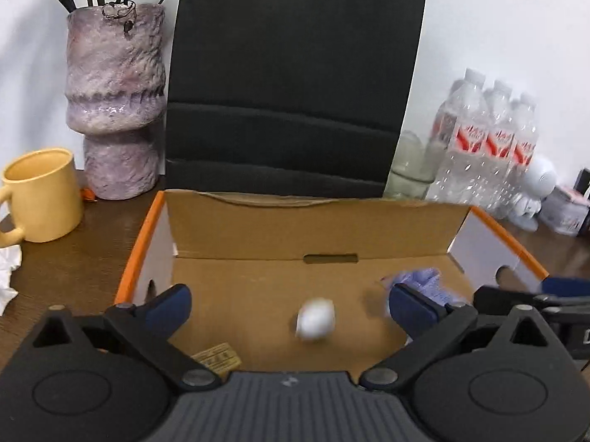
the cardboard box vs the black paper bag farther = the black paper bag
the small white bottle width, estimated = 1.2 in
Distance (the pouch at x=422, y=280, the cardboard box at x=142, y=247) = 7.8 in
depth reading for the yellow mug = 9.3 in
